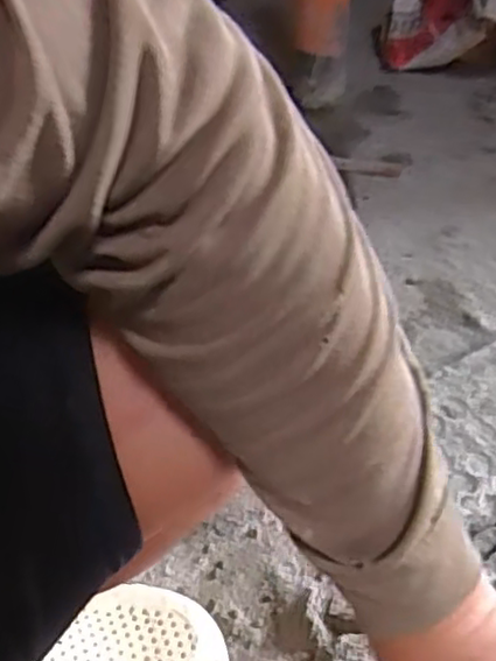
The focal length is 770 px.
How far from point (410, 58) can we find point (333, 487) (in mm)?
919

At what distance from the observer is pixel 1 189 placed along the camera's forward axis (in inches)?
7.57

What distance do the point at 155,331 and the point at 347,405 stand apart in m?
0.070

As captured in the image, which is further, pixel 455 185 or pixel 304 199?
pixel 455 185

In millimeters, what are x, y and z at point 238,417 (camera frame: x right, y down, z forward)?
(-4, 32, 273)

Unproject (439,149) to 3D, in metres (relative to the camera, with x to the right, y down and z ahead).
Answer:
(0.226, -0.205, 1.007)

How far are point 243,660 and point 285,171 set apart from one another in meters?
0.443

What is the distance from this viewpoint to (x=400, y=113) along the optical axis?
1.050m

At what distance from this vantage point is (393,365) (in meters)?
0.277

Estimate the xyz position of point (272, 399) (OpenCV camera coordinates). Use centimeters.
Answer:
(0.8, 2.5, 26.6)

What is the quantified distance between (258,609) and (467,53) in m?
0.780

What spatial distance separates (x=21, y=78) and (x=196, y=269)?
0.247ft

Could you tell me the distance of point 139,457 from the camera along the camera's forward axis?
31.8 cm

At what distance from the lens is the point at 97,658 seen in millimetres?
502

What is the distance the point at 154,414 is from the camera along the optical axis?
1.027ft

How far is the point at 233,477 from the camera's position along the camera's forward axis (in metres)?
0.337

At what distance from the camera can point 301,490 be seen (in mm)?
284

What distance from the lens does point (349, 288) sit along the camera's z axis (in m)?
0.255

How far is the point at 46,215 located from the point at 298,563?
481mm
